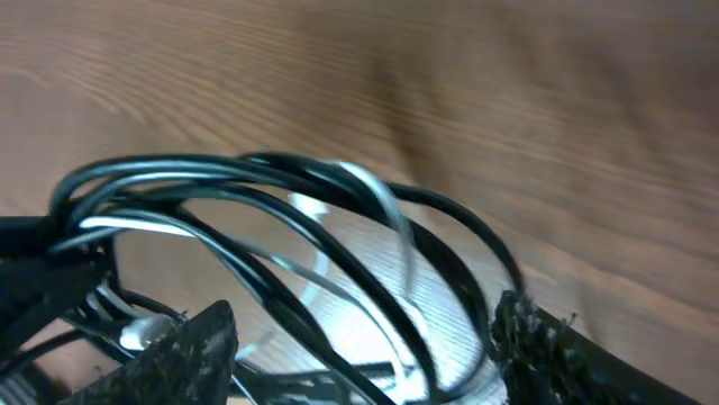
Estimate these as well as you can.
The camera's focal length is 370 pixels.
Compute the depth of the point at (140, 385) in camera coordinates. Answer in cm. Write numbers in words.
six centimetres

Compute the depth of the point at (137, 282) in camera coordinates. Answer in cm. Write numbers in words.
forty-three centimetres

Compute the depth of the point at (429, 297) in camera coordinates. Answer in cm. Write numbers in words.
twenty-eight centimetres

